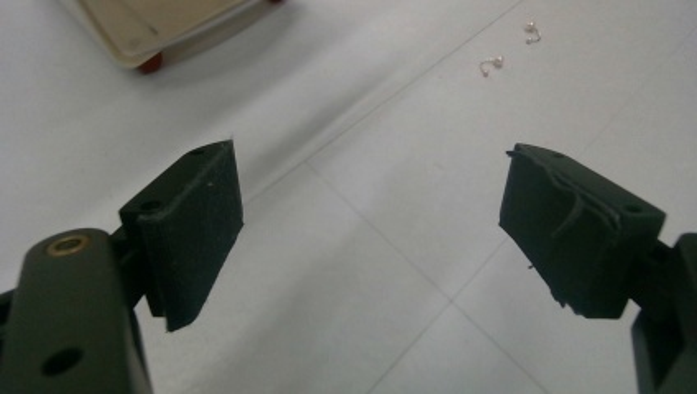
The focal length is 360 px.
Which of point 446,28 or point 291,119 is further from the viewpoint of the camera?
point 446,28

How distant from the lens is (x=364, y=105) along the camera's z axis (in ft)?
0.62

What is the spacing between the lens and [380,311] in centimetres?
14.0

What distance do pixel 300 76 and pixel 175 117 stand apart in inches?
2.80

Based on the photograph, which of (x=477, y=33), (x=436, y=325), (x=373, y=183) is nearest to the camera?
(x=436, y=325)

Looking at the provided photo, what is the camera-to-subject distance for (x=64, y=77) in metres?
0.20

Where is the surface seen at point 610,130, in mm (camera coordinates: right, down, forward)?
(136, -34, 181)

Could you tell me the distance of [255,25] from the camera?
0.729 feet

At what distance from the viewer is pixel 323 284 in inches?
5.79

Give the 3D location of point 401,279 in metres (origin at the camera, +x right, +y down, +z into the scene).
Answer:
(0.022, 0.034, 0.144)

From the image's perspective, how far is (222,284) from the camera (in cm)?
14.8

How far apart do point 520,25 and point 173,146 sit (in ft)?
0.71

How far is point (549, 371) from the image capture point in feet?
0.43

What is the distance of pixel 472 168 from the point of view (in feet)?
0.55

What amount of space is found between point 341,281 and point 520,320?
7.2 cm

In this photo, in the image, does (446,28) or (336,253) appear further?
(446,28)

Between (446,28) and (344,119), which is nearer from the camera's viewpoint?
(344,119)

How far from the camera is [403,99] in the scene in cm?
19.0

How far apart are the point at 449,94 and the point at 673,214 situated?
0.12 meters

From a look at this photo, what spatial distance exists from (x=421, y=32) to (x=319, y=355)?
7.42 inches

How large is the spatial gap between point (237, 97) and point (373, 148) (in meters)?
0.08

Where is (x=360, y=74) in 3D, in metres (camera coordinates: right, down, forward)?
(0.008, -0.068, 0.199)

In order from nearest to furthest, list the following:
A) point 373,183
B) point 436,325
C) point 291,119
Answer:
1. point 436,325
2. point 373,183
3. point 291,119
